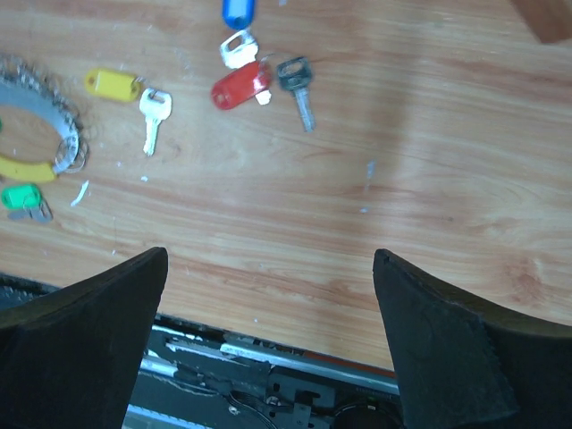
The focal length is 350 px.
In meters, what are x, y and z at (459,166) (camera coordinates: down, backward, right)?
(-0.033, -0.249, 0.127)

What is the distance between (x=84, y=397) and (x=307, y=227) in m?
0.214

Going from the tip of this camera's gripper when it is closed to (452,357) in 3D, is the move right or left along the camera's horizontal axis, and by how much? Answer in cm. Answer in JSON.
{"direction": "right", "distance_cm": 4.6}

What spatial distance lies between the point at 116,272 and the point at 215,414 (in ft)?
1.086

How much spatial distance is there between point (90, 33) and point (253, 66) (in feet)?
0.451

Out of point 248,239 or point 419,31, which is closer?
point 419,31

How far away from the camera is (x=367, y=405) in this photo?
31.5 cm

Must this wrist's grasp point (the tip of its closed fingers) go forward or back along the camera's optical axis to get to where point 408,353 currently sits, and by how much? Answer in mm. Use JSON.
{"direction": "back", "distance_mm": 40}

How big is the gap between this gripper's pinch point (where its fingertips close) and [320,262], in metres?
0.153

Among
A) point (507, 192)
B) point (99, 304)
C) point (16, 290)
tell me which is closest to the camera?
point (99, 304)

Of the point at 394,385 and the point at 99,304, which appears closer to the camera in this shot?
the point at 99,304

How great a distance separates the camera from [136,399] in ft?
1.289

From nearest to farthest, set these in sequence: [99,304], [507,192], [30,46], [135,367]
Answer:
[99,304] → [135,367] → [507,192] → [30,46]

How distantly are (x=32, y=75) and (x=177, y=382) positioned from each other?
0.325m

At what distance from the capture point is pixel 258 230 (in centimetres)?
29.7

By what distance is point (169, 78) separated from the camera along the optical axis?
271 mm

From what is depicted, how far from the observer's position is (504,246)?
0.261 meters

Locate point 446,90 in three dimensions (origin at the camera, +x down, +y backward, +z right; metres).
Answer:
(-0.083, -0.236, 0.111)

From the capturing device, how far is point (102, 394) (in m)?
0.098

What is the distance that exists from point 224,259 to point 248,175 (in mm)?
82

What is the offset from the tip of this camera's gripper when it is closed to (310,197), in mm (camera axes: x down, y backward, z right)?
(-32, -130, 28)

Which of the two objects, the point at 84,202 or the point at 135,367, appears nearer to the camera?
the point at 135,367

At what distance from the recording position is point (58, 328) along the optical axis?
78mm

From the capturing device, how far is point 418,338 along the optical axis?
10.2cm

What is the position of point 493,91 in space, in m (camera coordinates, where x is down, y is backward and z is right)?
(-0.081, -0.230, 0.141)

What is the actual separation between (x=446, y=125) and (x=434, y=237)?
85mm

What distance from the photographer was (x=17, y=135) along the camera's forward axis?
0.316m
